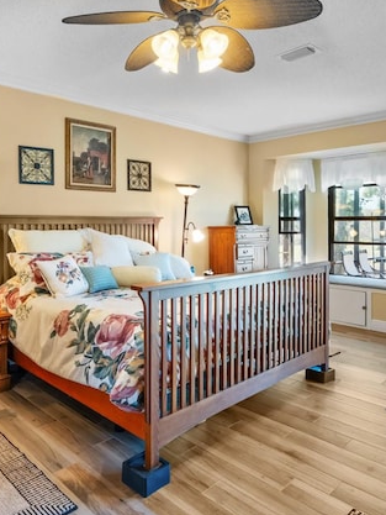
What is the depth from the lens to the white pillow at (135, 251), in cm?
410.2
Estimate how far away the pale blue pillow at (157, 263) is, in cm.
372.5
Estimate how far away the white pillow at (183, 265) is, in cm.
386.4
